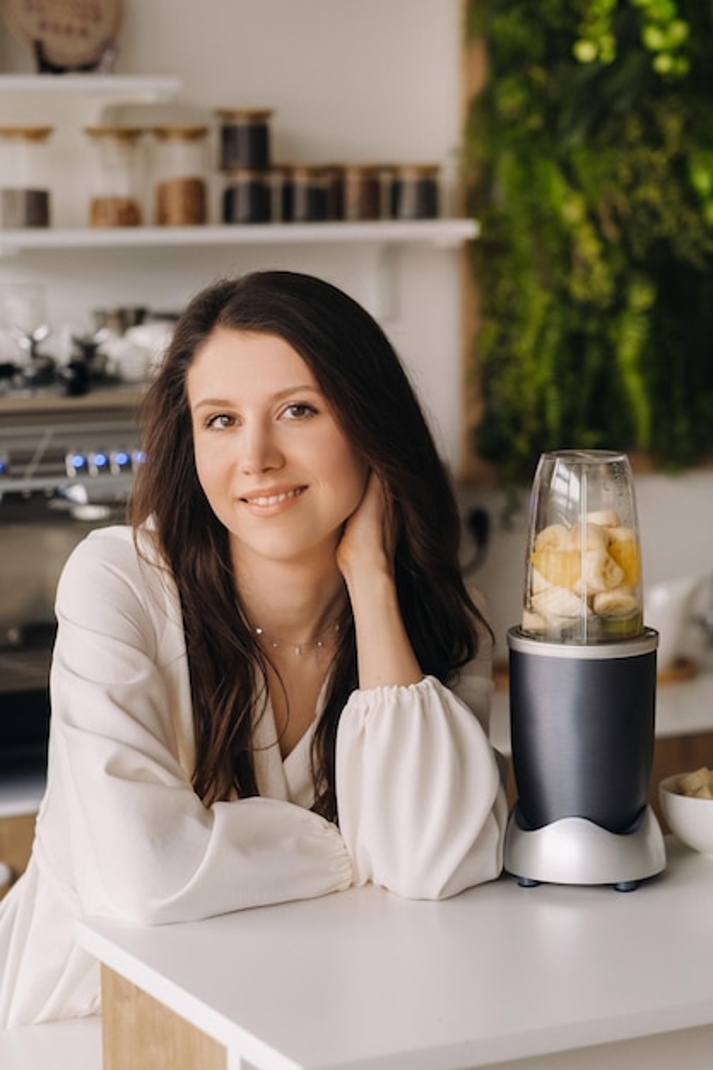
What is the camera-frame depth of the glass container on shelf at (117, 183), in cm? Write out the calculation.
Edges: (114, 126), (113, 227)
Physical size across the view ≈ 18.9 cm
Size in pixels = √((114 - 113)² + (227 - 126)²) = 101 px
Focal length ≈ 1820 px
Distance = focal length × physical size / size in pixels = 1820 × 18.9 / 101 = 340.6 cm
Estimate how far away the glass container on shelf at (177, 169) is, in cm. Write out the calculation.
Edges: (180, 125), (180, 226)
Physical size across the view ≈ 19.1 cm
Size in pixels = 226 - 125 = 101 px
Distance = focal length × physical size / size in pixels = 1820 × 19.1 / 101 = 344.2 cm
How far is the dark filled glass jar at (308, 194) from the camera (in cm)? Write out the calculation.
Edges: (304, 166), (304, 222)
Physical size across the view ≈ 10.9 cm
Size in pixels = 222 - 166 = 56 px
Distance = focal length × physical size / size in pixels = 1820 × 10.9 / 56 = 354.2 cm
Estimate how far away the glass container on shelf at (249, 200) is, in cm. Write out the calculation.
Edges: (246, 170), (246, 224)
Physical size across the view ≈ 10.3 cm
Size in pixels = 224 - 170 = 54 px
Distance = focal length × physical size / size in pixels = 1820 × 10.3 / 54 = 347.1 cm
